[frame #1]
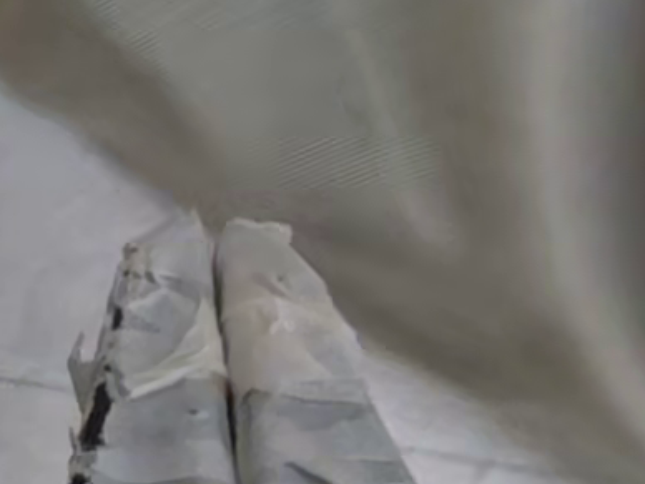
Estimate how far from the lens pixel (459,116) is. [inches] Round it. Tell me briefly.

The camera's distance to pixel (459,116) comes out to 7in.

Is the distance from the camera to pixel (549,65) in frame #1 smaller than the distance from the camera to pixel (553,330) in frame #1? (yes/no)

Yes

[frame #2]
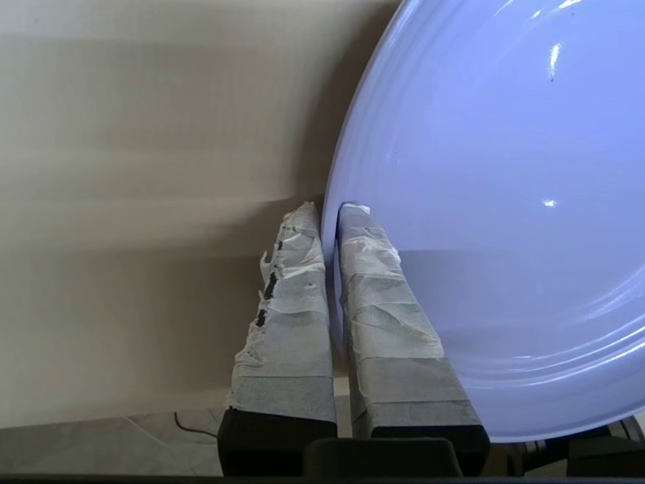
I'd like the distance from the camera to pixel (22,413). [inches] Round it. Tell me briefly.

From the viewpoint of this photo, pixel (22,413) is 6in away.

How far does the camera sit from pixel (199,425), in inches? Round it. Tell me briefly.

In this image, the depth of pixel (199,425) is roughly 57in.

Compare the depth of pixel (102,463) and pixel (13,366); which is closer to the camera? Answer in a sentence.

Of the two, pixel (102,463) and pixel (13,366), the one nearest the camera is pixel (13,366).

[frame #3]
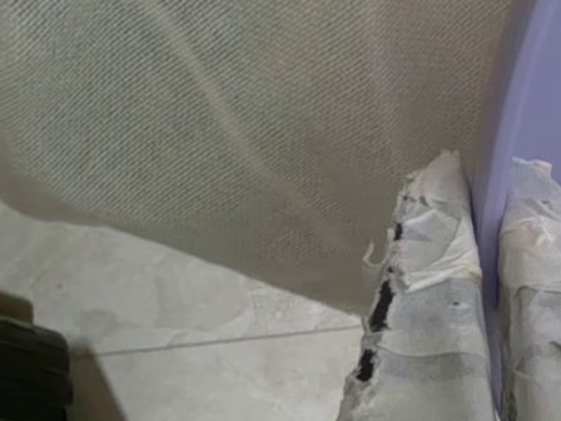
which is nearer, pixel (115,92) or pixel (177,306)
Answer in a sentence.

Of pixel (115,92) and pixel (177,306), the camera is closer to pixel (115,92).

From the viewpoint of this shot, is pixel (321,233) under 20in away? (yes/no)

Yes

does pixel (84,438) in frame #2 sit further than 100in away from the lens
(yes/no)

No

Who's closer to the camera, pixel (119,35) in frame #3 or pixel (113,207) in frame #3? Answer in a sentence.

Looking at pixel (119,35) in frame #3 and pixel (113,207) in frame #3, the camera sits closer to pixel (119,35) in frame #3.

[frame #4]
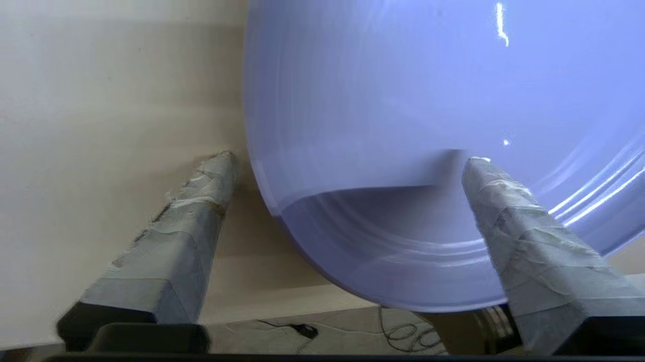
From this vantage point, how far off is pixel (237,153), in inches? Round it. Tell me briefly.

Measured from the camera, pixel (237,153) is 5in away.

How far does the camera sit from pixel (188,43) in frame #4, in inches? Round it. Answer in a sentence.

Along the camera's viewing axis, pixel (188,43) in frame #4 is 4in out.

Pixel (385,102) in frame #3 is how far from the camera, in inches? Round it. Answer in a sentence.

Along the camera's viewing axis, pixel (385,102) in frame #3 is 6in out.

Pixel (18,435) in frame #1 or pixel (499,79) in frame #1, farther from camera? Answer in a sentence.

Between pixel (18,435) in frame #1 and pixel (499,79) in frame #1, the object deeper in the scene is pixel (18,435) in frame #1.

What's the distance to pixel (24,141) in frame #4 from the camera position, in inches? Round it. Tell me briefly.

Pixel (24,141) in frame #4 is at a depth of 4in.

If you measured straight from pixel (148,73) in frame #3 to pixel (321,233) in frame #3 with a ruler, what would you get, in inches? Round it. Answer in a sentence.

distance from pixel (148,73) in frame #3 to pixel (321,233) in frame #3 is roughly 2in

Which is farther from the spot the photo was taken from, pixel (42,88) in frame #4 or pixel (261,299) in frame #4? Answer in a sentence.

From the camera's viewpoint, the farther of pixel (42,88) in frame #4 and pixel (261,299) in frame #4 is pixel (261,299) in frame #4.

